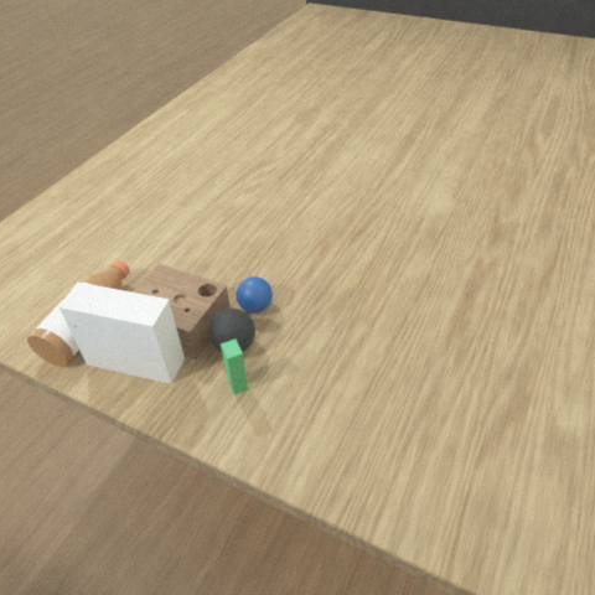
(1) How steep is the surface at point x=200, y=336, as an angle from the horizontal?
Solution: 90 deg
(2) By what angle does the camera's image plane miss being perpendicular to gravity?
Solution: 45 deg
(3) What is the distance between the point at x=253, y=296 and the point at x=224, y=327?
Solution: 8.2 cm
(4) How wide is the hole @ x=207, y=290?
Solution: 2.8 cm
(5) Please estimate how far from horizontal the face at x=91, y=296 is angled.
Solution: 0 deg
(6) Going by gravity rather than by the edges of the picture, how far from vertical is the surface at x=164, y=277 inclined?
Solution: 90 deg
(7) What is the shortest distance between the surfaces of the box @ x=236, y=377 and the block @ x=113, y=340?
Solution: 7.5 cm
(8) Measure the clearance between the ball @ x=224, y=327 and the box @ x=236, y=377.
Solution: 2.2 cm
